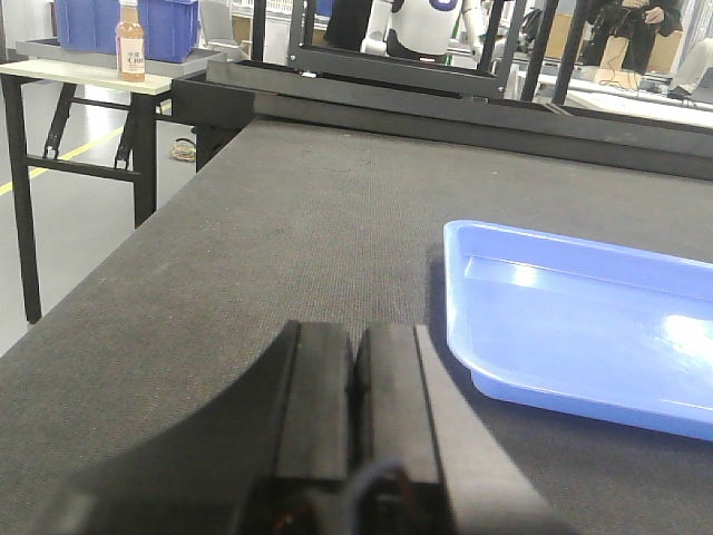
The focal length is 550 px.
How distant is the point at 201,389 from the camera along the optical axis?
0.325 metres

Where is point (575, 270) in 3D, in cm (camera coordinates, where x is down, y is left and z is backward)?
(2.7, -23.2, -55.3)

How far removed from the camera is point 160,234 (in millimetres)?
513

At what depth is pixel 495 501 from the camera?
0.066m

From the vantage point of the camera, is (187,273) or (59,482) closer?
(59,482)

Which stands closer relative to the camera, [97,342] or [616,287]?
[97,342]

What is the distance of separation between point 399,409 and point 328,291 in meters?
0.370

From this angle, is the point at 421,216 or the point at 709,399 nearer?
the point at 709,399

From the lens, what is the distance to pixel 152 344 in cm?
35.1

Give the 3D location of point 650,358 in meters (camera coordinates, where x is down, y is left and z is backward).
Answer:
(0.089, -0.236, -0.426)

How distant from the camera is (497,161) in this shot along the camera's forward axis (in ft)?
3.066

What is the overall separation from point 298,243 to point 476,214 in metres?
0.245

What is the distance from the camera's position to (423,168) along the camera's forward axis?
82.8 cm

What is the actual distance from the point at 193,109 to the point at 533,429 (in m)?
0.932

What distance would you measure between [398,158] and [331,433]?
31.68 inches

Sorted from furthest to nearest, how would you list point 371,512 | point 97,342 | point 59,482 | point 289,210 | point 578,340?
point 289,210
point 578,340
point 97,342
point 59,482
point 371,512

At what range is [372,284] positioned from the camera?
48.3 centimetres

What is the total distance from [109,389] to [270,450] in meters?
0.270

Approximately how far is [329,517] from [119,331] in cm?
32.6

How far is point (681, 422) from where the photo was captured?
1.087 feet

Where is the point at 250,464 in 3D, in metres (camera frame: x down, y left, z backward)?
(0.027, 0.011, -0.068)

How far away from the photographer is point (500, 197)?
2.444 feet

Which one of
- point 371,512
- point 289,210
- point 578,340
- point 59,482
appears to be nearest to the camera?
point 371,512
